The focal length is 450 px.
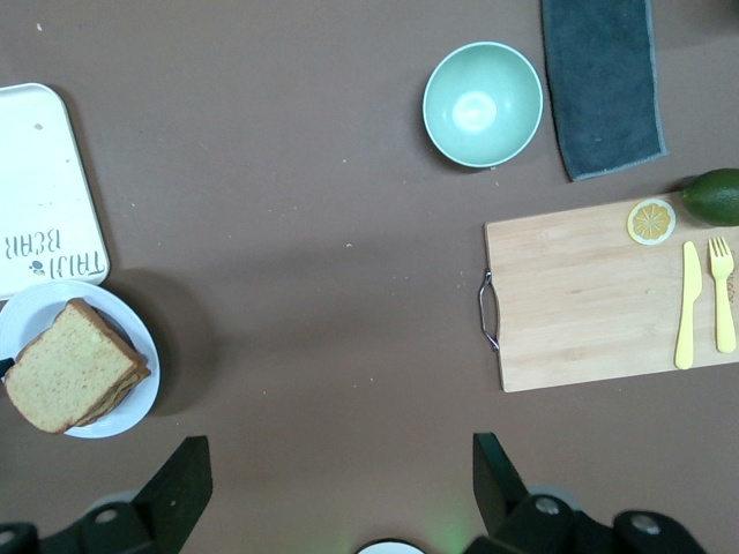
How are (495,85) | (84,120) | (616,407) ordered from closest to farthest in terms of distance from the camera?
(495,85) → (84,120) → (616,407)

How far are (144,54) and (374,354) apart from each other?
1.605 ft

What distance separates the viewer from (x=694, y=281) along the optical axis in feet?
1.873

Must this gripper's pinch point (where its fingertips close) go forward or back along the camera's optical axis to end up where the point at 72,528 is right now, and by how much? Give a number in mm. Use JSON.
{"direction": "back", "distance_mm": 63}

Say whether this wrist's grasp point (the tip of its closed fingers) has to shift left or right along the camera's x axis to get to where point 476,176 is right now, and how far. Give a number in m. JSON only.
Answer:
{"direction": "right", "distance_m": 0.144}

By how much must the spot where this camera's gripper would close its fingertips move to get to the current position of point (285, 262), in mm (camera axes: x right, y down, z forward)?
(-106, -82, 440)

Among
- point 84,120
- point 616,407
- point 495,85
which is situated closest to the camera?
point 495,85

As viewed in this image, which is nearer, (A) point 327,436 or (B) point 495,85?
(B) point 495,85

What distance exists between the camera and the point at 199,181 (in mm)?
586

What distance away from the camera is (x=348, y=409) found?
0.646m

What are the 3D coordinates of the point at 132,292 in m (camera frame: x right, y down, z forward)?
(-0.338, 0.019, 0.626)

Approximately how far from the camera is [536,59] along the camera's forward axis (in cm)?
53.6

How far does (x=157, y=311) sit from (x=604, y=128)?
0.639 metres

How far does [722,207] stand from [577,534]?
54.8 centimetres

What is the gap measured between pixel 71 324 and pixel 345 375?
0.370 metres

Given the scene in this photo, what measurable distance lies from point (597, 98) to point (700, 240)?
0.223 metres

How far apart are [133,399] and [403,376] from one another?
15.08 inches

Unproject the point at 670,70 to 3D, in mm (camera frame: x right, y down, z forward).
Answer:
(359, -250, 533)

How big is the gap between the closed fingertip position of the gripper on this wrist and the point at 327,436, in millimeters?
527

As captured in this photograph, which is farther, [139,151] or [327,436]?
[327,436]

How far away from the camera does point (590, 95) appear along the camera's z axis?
0.537 metres

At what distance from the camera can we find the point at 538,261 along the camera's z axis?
0.576 m

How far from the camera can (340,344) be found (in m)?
0.625

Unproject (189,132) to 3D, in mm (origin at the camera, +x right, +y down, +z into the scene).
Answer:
(-235, -189, 573)

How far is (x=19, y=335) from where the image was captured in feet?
2.022

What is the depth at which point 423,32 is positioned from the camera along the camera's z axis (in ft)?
1.757

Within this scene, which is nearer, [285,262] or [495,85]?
[495,85]
